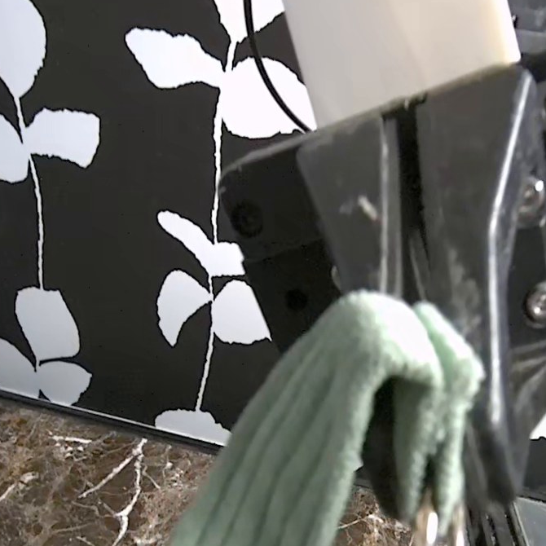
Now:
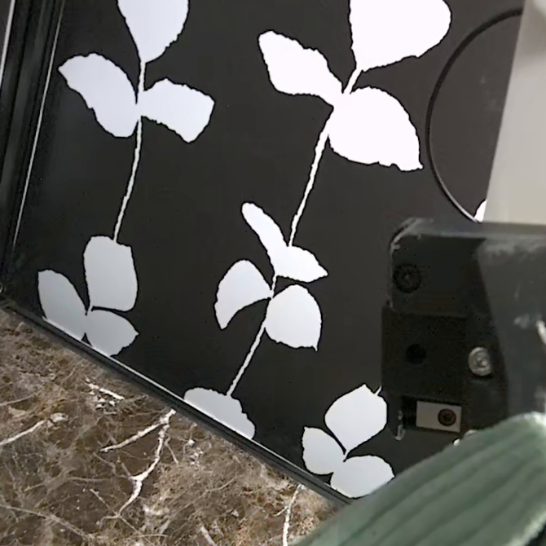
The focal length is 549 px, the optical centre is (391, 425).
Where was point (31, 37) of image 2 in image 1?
out of view
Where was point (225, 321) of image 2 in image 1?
[173, 337]
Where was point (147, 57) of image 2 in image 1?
[19, 92]
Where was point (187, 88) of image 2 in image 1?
[69, 112]
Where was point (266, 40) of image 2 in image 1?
[133, 38]
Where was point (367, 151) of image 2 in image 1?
[265, 125]
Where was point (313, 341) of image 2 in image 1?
[264, 331]
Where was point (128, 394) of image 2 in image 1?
[95, 436]
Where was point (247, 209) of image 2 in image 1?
[163, 217]
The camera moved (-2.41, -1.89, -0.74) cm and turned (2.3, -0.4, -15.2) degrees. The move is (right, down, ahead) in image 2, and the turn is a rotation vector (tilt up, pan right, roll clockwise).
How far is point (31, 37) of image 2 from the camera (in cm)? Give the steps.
Match in image 1: out of view, so can't triangulate
Estimated depth ≈ 57.9 cm
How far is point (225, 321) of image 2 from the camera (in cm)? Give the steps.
Match in image 1: (173, 337)
Lens distortion: small, but non-square pixels can throw off triangulation
Estimated depth ≈ 70.7 cm
